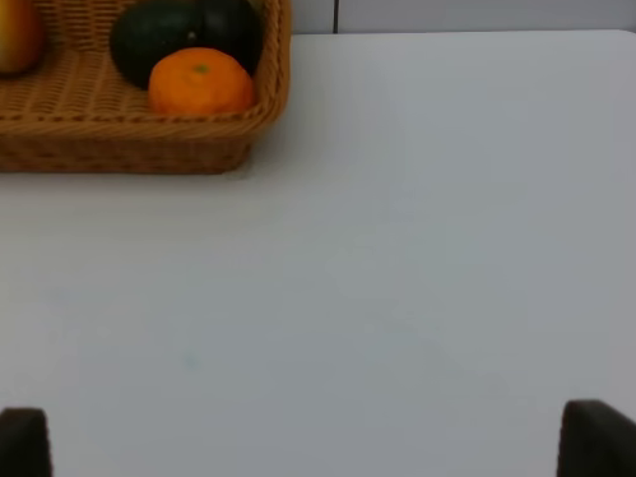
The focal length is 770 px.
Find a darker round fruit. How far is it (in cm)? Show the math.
Pixel: (230, 17)
Edges: (198, 7), (262, 44)
Size in the image = √((262 − 198)² + (44 − 7)²) = 74 px
True size ≈ 5.4 cm
Depth = focal length × true size / size in the image = 770 × 5.4 / 74 = 56.2 cm
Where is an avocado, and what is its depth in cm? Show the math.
Pixel: (158, 42)
Edges: (115, 65), (193, 1)
Size in the image = √((193 − 115)² + (65 − 1)²) = 101 px
True size ≈ 7.7 cm
Depth = focal length × true size / size in the image = 770 × 7.7 / 101 = 58.7 cm
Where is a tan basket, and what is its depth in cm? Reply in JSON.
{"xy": [68, 143], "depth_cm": 52.0}
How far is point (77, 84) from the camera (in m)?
0.624
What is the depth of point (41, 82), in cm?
62.8
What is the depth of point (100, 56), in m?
0.652
